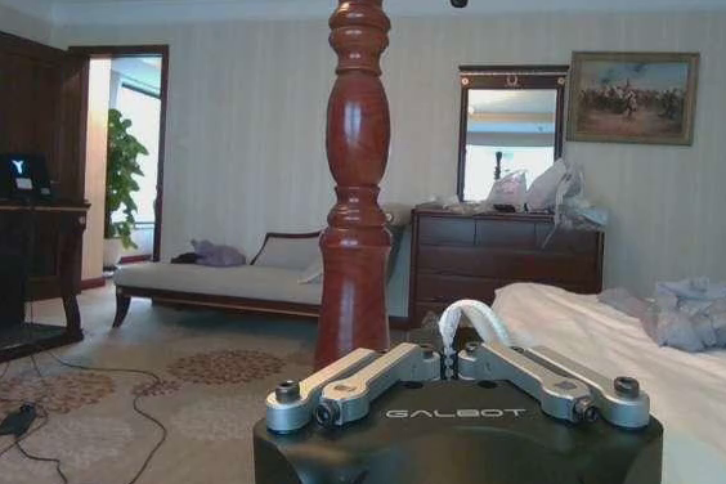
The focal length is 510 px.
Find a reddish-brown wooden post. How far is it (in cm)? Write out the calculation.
Pixel: (354, 242)
Edges: (326, 135), (389, 137)
Size in pixels = √((389 - 326)² + (137 - 135)²) = 63 px
Real size ≈ 7.4 cm
Depth = focal length · real size / size in pixels = 510 · 7.4 / 63 = 59.9 cm
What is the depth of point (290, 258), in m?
3.65
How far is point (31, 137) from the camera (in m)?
3.84
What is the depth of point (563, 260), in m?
2.98
